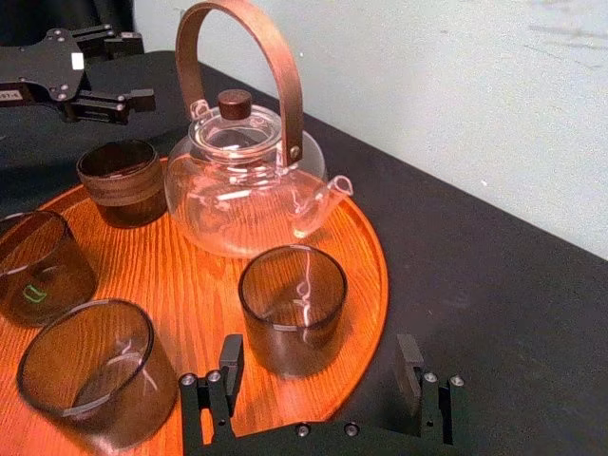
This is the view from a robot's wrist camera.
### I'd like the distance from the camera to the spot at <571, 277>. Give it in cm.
30.9

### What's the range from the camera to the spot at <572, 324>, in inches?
10.8

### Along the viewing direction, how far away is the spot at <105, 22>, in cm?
88.0

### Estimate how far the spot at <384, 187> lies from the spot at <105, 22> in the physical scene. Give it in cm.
86.2

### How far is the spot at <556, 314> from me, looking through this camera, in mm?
281

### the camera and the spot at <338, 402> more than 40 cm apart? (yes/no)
No

